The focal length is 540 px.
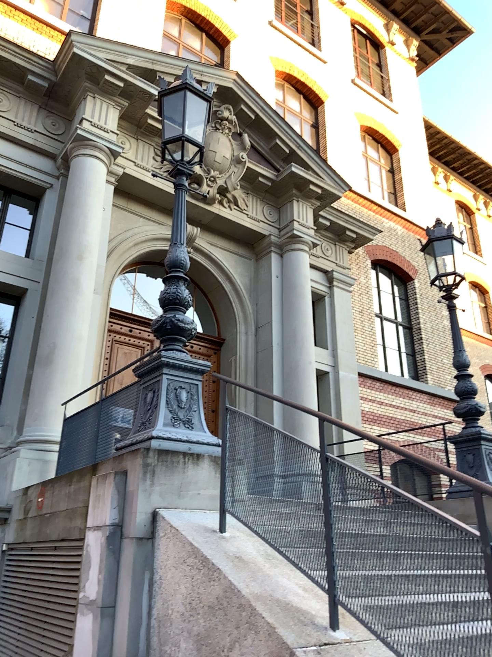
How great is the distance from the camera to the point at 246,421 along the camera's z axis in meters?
3.50

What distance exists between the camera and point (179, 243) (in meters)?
4.85

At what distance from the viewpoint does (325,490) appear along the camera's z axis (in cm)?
272

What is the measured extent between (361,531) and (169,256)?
3.03 meters

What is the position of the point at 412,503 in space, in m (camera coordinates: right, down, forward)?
(0.67, 0.73, 2.18)

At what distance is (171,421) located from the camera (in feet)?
13.3

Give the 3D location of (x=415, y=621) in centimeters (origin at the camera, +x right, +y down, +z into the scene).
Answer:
(65, 114, 207)

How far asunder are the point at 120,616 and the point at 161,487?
2.54 feet

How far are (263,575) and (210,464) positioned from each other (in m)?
1.13

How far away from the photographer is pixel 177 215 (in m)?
4.87

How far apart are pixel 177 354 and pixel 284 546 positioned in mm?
1863

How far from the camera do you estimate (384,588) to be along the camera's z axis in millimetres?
2242

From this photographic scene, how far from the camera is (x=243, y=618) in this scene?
8.43 ft

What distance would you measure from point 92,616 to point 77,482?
3.40 ft

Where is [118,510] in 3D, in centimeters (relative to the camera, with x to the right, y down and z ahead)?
(-83, 123, 355)

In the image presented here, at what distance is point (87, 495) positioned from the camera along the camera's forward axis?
382 cm

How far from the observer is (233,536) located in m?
3.32
